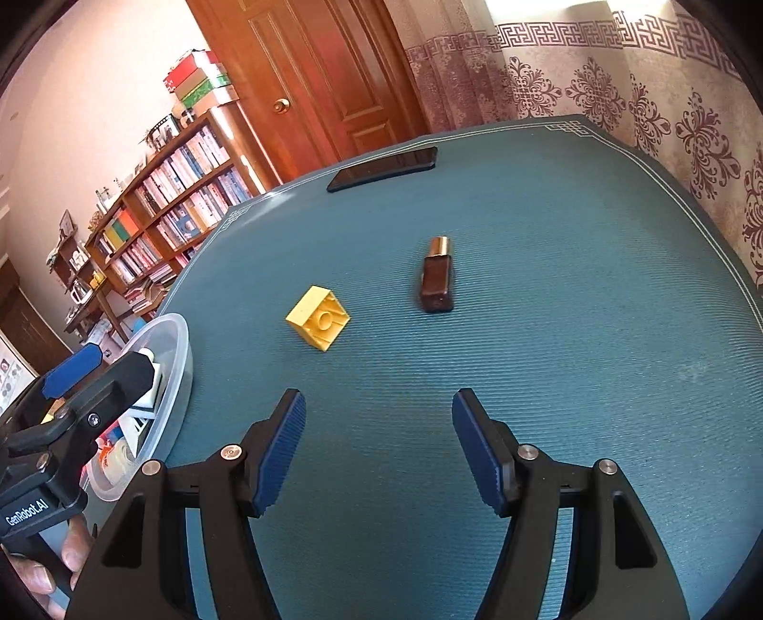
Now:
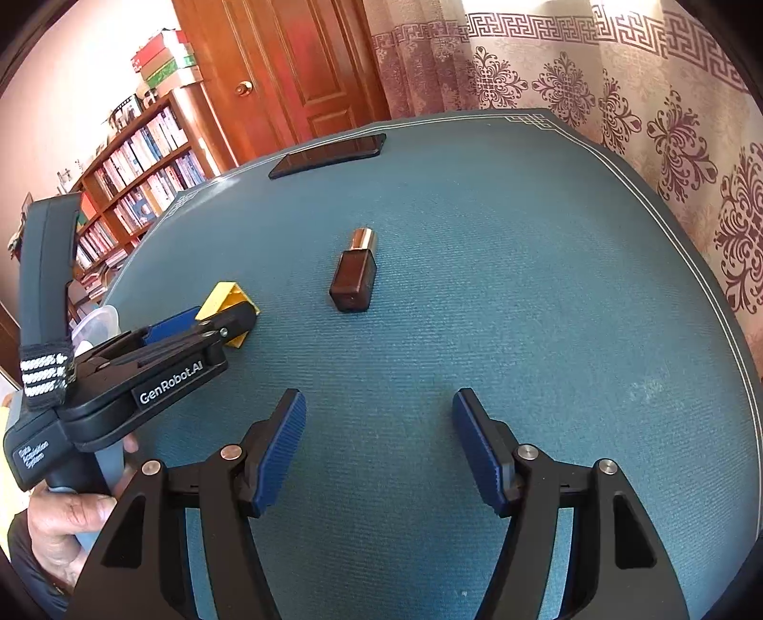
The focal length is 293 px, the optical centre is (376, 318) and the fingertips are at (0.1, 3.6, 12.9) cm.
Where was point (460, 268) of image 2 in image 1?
[530, 270]
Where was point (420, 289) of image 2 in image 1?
[497, 290]
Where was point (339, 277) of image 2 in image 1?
[427, 281]
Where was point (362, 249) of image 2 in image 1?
[442, 255]
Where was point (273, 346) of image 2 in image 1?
[362, 347]
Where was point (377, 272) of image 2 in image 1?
[456, 276]
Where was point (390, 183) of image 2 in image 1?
[451, 194]
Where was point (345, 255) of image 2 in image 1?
[427, 261]
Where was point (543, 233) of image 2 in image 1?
[596, 236]
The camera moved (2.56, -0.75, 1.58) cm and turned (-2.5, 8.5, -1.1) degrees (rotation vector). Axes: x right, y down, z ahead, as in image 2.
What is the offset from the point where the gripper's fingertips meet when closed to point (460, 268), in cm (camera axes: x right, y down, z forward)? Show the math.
Same point in image 1: (530, 270)
Lens distortion: too large to triangulate
Estimated depth ≈ 17.3 cm
Right of the camera ≈ 5.2 cm
Down from the camera ≈ -3.1 cm
Offset = (right, down, depth) - fingertips = (5.2, -3.1, 17.3) - (0.1, 3.6, 12.9) = (5.1, -6.7, 4.4) cm
Between the fingers? no
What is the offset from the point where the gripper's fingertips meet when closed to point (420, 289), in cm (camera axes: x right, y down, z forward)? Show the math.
Same point in image 1: (497, 290)
Lens distortion: too large to triangulate
Estimated depth ≈ 17.0 cm
Right of the camera = (x - centre x) × depth / focal length = (420 - 376) × 17.0 / 293 = 2.6 cm
Down from the camera = (y - centre y) × depth / focal length = (289 - 318) × 17.0 / 293 = -1.7 cm
Offset = (right, down, depth) - fingertips = (2.6, -1.7, 17.0) - (0.1, 3.6, 12.9) = (2.5, -5.3, 4.1) cm
Between the fingers? no
